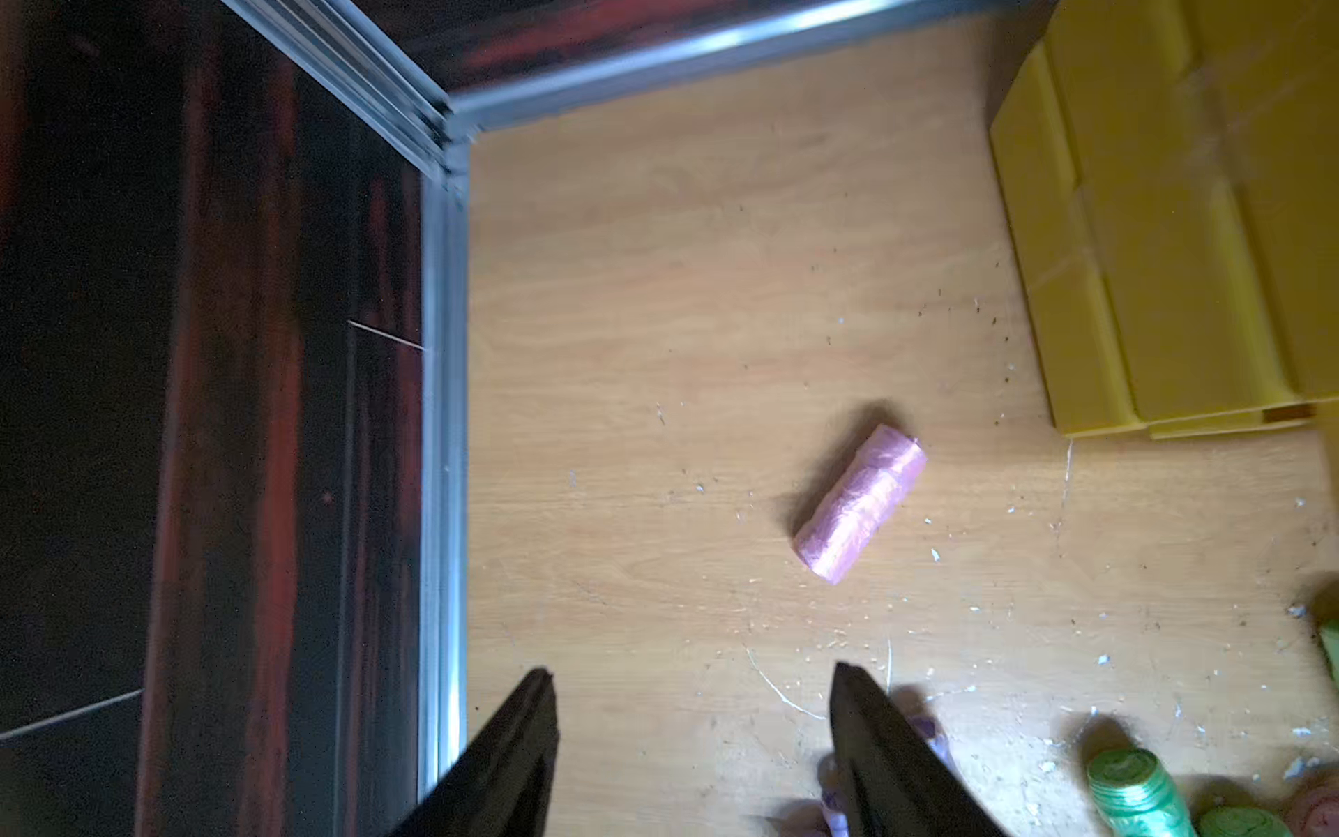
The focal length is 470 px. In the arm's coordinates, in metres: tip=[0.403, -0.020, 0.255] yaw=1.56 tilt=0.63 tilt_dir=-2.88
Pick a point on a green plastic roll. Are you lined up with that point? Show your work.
Green plastic roll: pixel (1141, 806)
Going straight down, the gripper lands at: (753, 545)
Error right in the picture ≈ 0.204 m
Error up in the picture ≈ -0.121 m
Picture right, in the arm's axes = (cos(yaw), sin(yaw)) = (cos(1.56), sin(1.56)) = (0.011, 1.000)
Picture up, in the arm's axes = (-sin(yaw), cos(yaw)) = (-1.000, 0.011)
Move = error right × picture right + error up × picture up = 0.204 × (0.011, 1.000) + (-0.121) × (-1.000, 0.011) = (0.123, 0.203) m
Target = tip + move = (0.403, -0.020) + (0.123, 0.203) = (0.526, 0.183) m
Distance to move = √(0.123² + 0.203²) = 0.237 m
Lined up (within 0.02 m)? 0.237 ≥ 0.02, so no
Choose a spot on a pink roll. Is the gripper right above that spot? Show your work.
Pink roll: pixel (876, 483)
Going straight down, the gripper lands at: (753, 545)
Error right in the picture ≈ 0.078 m
Error up in the picture ≈ 0.041 m
Picture right, in the arm's axes = (cos(yaw), sin(yaw)) = (cos(1.56), sin(1.56)) = (0.011, 1.000)
Picture up, in the arm's axes = (-sin(yaw), cos(yaw)) = (-1.000, 0.011)
Move = error right × picture right + error up × picture up = 0.078 × (0.011, 1.000) + 0.041 × (-1.000, 0.011) = (-0.040, 0.078) m
Target = tip + move = (0.403, -0.020) + (-0.040, 0.078) = (0.363, 0.058) m
Distance to move = √((-0.040)² + 0.078²) = 0.088 m
Lined up (within 0.02 m)? 0.088 ≥ 0.02, so no
